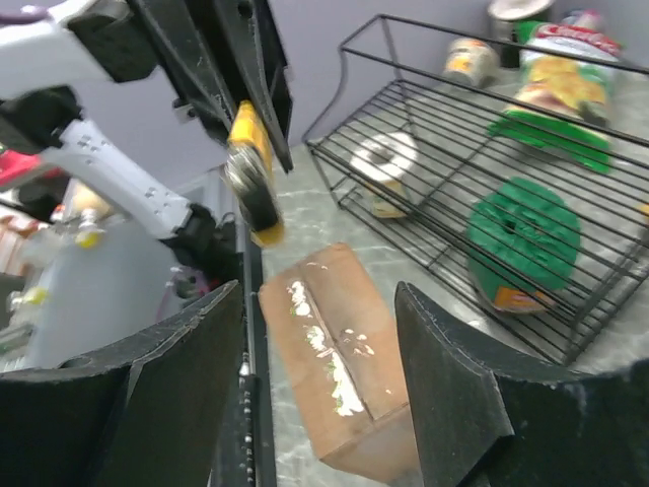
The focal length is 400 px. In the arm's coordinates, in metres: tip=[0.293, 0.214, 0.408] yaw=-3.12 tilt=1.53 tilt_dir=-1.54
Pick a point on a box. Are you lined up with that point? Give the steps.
Box: at (332, 327)
Where the gripper would land if lowered straight down: (317, 290)
Offset right in the picture ~ -0.056 m (as if seen from straight overhead; perspective puts the point's pixel right of the landing spot)
Offset up in the picture ~ 0.071 m (as if seen from straight overhead; perspective puts the point's pixel below the landing spot)
Picture right, in the arm's axes = (cos(yaw), sin(yaw)) = (cos(-3.12), sin(-3.12)) = (-1.000, -0.022)
Picture up, in the arm's axes = (-sin(yaw), cos(yaw)) = (0.022, -1.000)
Move = offset right * picture right + offset up * picture up = -0.056 * (-1.000, -0.022) + 0.071 * (0.022, -1.000) = (0.058, -0.070) m
New position = tip + move = (0.293, 0.214) + (0.058, -0.070) = (0.351, 0.144) m
Distance to move = sqrt(0.058**2 + (-0.070)**2) = 0.091 m
Lined up (within 0.02 m)? 0.091 >= 0.02, so no
